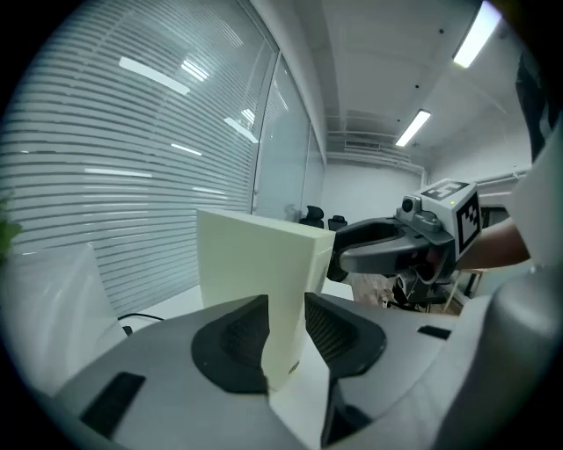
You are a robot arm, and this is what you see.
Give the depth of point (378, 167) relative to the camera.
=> roughly 3.12 m
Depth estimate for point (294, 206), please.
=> roughly 1.48 m
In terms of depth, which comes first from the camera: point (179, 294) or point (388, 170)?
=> point (179, 294)
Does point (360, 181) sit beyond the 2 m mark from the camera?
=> yes
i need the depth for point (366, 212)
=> roughly 3.30 m
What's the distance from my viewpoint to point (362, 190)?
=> roughly 3.30 m
